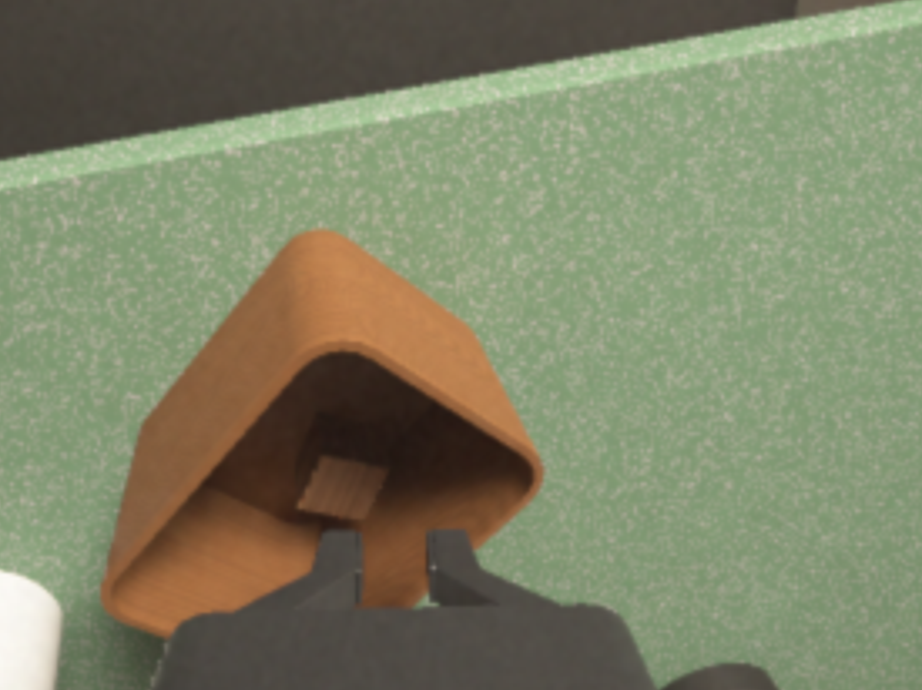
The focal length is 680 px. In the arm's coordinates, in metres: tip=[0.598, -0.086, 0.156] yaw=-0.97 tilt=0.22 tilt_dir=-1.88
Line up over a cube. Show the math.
Cube: pixel (340, 467)
Where the gripper would land: (358, 377)
Error right in the image ~ -0.010 m
Error up in the image ~ -0.020 m
Image right, in the arm's axes = (cos(yaw), sin(yaw)) = (cos(-0.97), sin(-0.97)) = (0.565, -0.825)
Image up, in the arm's axes = (-sin(yaw), cos(yaw)) = (0.825, 0.565)
Move = error right * image right + error up * image up = -0.010 * (0.565, -0.825) + (-0.020) * (0.825, 0.565) = (-0.022, -0.003) m
Goal = tip + move = (0.598, -0.086) + (-0.022, -0.003) = (0.576, -0.089) m
Length of the move = sqrt((-0.022)**2 + (-0.003)**2) = 0.022 m
Lined up before moving (within 0.02 m)? 0.022 >= 0.02, so no
